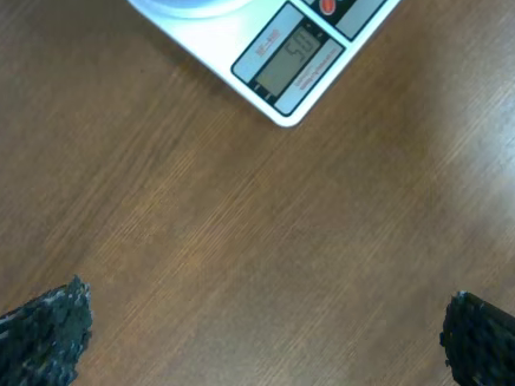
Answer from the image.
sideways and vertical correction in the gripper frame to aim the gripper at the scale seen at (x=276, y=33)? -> right 0.003 m and up 0.041 m
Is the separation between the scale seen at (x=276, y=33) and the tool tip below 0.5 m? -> yep
